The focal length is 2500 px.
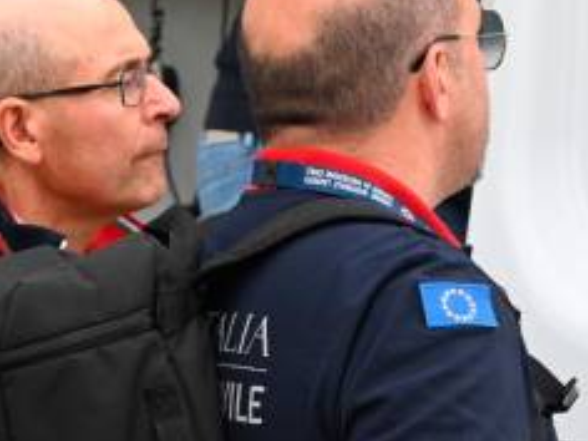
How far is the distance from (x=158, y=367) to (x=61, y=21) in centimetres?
86

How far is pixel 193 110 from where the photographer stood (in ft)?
19.3

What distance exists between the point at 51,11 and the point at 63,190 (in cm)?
21

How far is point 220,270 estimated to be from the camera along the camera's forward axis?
221 centimetres

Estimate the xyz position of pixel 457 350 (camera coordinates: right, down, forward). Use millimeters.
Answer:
(136, 108, 2088)

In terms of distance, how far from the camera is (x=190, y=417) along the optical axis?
84.7 inches

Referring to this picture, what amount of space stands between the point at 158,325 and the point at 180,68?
3.65 metres

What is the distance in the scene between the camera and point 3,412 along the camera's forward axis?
2159 mm

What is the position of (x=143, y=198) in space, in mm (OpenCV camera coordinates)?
(-178, -26, 2963)

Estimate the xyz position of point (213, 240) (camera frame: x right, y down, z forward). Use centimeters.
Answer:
(-7, 2, 227)

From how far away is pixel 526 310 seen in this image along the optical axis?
3.08 m

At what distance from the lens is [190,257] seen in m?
2.24

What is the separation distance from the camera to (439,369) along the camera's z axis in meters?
2.08

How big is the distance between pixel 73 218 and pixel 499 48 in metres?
0.72

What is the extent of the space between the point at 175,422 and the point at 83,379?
87 millimetres

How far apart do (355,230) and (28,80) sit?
0.83 m

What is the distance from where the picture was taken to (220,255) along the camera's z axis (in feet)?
7.26

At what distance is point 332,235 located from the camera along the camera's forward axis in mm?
2180
